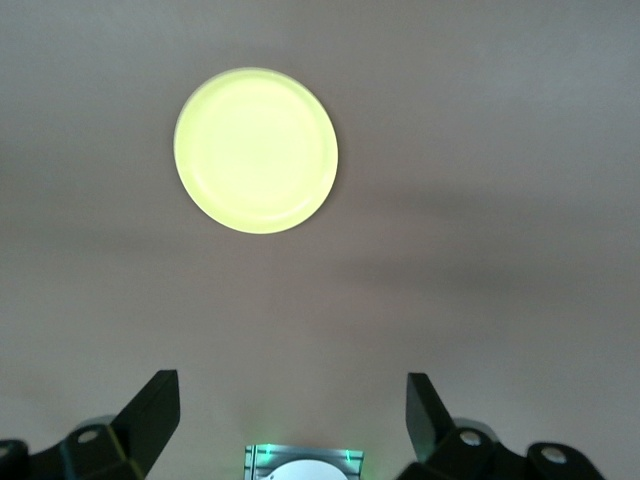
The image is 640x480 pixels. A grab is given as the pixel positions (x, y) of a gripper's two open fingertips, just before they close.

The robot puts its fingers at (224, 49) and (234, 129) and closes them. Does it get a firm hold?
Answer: Yes

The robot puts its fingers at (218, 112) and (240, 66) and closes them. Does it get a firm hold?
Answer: No

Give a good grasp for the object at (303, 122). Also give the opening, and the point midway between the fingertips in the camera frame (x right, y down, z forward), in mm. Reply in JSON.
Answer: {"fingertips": [[250, 56], [253, 112]], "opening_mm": 59, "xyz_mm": [-78, -174, 429]}

